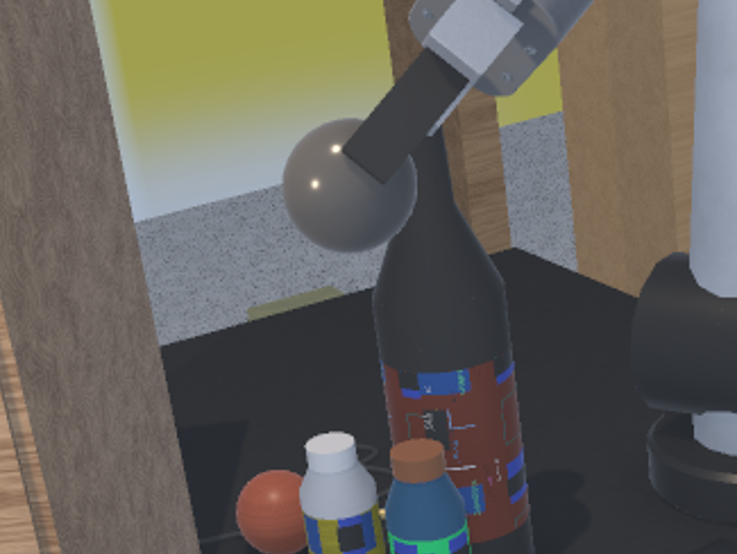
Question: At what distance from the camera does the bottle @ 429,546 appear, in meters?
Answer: 0.808 m or so.

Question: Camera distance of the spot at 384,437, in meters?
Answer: It's roughly 1.108 m from the lens.

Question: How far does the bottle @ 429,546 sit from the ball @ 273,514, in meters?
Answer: That's roughly 0.146 m.

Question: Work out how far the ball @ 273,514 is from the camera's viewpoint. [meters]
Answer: Its depth is about 0.919 m.

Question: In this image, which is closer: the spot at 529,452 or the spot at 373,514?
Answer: That would be the spot at 373,514.

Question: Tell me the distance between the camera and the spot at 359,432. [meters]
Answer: Close to 1.122 m.

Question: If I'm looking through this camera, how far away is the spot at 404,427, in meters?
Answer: Around 0.846 m.

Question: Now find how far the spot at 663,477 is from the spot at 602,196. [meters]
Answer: My estimate is 1.585 m.

